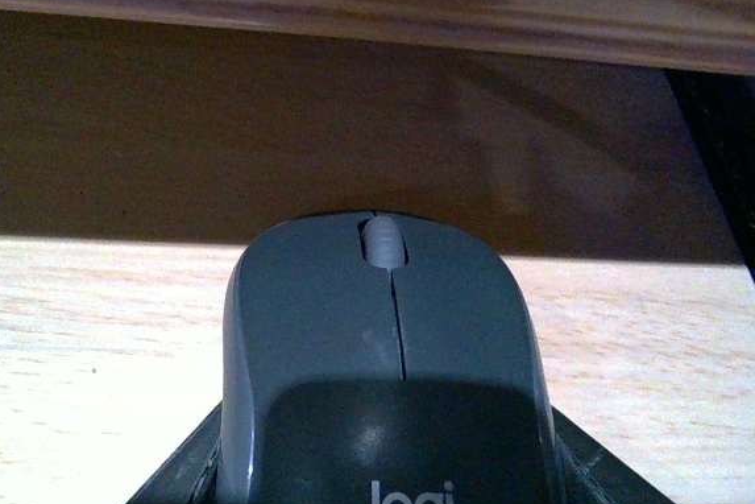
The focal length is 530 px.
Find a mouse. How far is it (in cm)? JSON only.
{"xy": [390, 467], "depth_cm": 7.4}
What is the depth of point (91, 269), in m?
0.113
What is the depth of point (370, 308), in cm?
8.9
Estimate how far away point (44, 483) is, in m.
0.093
